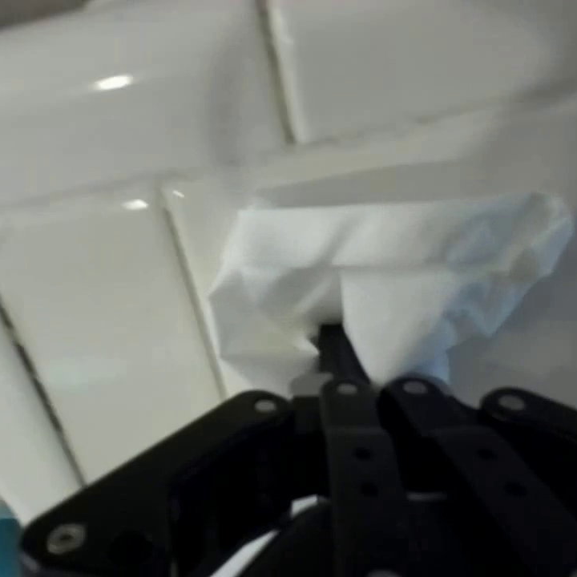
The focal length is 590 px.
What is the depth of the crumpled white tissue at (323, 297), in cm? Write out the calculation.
Physical span ≈ 8.6 cm
Edge pixels: (210, 304), (531, 286)
Apparent span = sqrt((531 - 210)^2 + (304 - 286)^2) = 322 px
Depth = focal length * physical span / apparent span = 590 * 8.6 / 322 = 15.8 cm
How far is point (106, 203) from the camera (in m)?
0.158
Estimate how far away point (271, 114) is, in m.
0.144
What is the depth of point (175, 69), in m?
0.140
